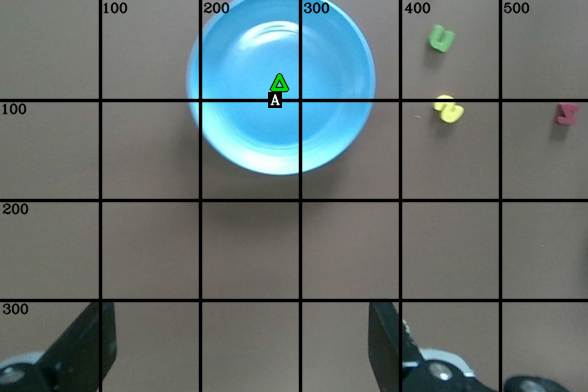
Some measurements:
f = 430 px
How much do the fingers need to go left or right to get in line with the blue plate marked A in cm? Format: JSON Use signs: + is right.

{"right_cm": 2.0}

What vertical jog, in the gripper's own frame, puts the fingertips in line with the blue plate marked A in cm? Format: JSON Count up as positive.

{"up_cm": 10.4}

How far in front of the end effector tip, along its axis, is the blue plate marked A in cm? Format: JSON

{"answer_cm": 32.2}

